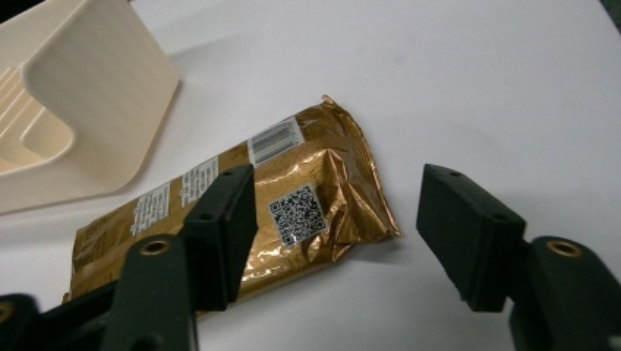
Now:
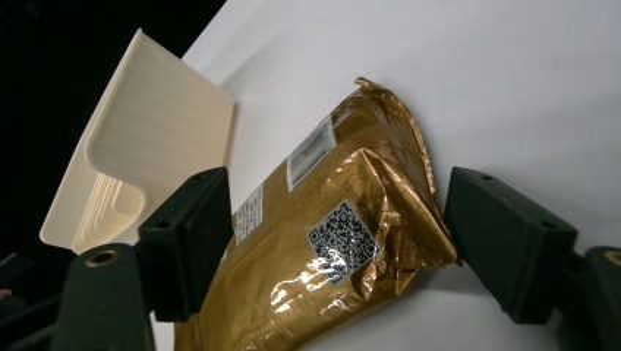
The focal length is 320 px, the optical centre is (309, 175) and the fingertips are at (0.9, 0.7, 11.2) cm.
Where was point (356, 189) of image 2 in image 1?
[319, 178]
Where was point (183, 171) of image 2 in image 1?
[120, 127]
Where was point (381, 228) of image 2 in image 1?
[330, 211]
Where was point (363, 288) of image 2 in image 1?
[309, 252]
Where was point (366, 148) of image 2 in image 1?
[332, 150]
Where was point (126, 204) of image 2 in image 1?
[44, 140]
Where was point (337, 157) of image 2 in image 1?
[306, 150]
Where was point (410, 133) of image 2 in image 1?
[362, 147]
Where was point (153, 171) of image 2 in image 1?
[88, 115]
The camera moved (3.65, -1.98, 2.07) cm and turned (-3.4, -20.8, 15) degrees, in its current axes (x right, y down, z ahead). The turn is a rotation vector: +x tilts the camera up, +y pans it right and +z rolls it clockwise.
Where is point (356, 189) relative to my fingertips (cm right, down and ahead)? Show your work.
In image 1: (319, 178)
Lens distortion: small
With the camera's turn undone = (319, 178) rotated by (3.4, 20.8, -15) degrees = (439, 139)
Disparity in x = 439 - 356 = 83 px
Pixels from centre = 439 - 309 = 130 px
Depth = (focal length * move right - pixels from centre * move ahead) / disparity = (320 * 3.65 - 130 * 2.07) / 83 = (1168 - 269.1) / 83 = 898.9 / 83 = 10.8 cm
Right of the camera = (x - centre x) * depth / focal length = (356 - 309) * 10.8 / 320 = 1.6 cm
Down from the camera = (y - centre y) * depth / focal length = (189 - 175) * 10.8 / 320 = 0.5 cm
From the fingertips = (right, down, depth) - fingertips = (1.6, 0.5, 10.8) - (0.9, 0.7, 11.2) = (0.7, -0.2, -0.4) cm
If I closed now, would that point be between the fingertips? yes
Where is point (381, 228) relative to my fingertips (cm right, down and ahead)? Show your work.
In image 1: (330, 211)
Lens distortion: small
With the camera's turn undone = (330, 211) rotated by (3.4, 20.8, -15) degrees = (461, 171)
Disparity in x = 461 - 381 = 80 px
Pixels from centre = 461 - 309 = 152 px
Depth = (focal length * move right - pixels from centre * move ahead) / disparity = (320 * 3.65 - 152 * 2.07) / 80 = (1168 - 314.64) / 80 = 853.36 / 80 = 10.7 cm
Right of the camera = (x - centre x) * depth / focal length = (381 - 309) * 10.7 / 320 = 2.4 cm
Down from the camera = (y - centre y) * depth / focal length = (228 - 175) * 10.7 / 320 = 1.8 cm
From the fingertips = (right, down, depth) - fingertips = (2.4, 1.8, 10.7) - (0.9, 0.7, 11.2) = (1.5, 1.1, -0.5) cm
If I closed now, would that point be between the fingertips? yes
